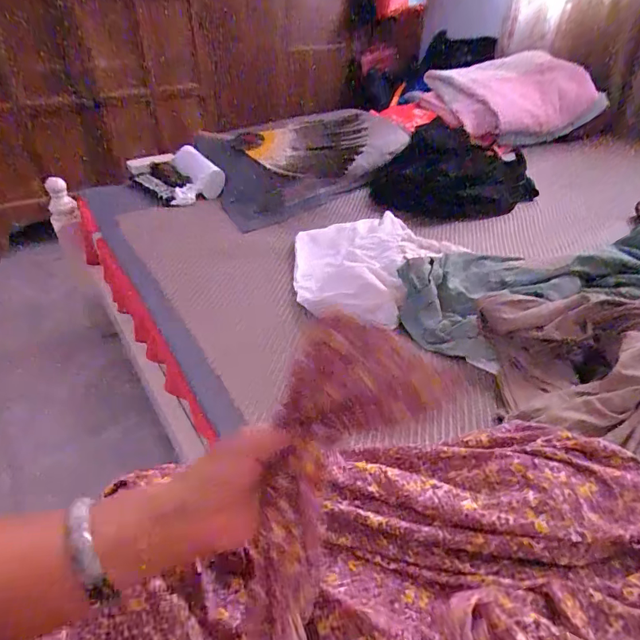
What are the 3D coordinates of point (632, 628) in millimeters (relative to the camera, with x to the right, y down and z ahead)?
(264, 261, 369)

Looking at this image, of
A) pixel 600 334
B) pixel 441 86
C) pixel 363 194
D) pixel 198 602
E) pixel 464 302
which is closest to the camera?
pixel 198 602

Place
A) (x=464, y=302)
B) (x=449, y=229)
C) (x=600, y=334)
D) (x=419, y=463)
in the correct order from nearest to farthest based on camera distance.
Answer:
(x=419, y=463) → (x=600, y=334) → (x=464, y=302) → (x=449, y=229)

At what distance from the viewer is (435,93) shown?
1.283 meters

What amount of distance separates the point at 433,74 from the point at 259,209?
715 mm

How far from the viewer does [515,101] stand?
1.227m

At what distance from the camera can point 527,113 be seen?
1230 mm

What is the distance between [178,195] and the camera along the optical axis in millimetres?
1015

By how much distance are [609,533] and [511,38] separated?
5.157ft

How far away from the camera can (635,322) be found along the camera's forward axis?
539 millimetres

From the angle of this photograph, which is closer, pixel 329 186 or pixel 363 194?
pixel 329 186

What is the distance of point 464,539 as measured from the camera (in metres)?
0.402

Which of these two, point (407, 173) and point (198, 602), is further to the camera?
point (407, 173)

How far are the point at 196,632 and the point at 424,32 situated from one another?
84.28 inches

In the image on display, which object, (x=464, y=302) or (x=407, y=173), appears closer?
(x=464, y=302)

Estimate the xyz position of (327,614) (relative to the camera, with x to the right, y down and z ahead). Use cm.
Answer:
(0.7, 25.5, 37.8)

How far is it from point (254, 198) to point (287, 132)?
16.0 cm

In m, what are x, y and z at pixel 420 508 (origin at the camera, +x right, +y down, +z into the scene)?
(0.096, 0.181, 0.418)

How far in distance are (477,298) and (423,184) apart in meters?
0.607

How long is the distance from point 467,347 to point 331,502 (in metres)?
0.318

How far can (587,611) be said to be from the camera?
1.222 feet

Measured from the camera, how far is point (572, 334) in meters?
0.565

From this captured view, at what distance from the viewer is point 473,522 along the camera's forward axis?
404mm
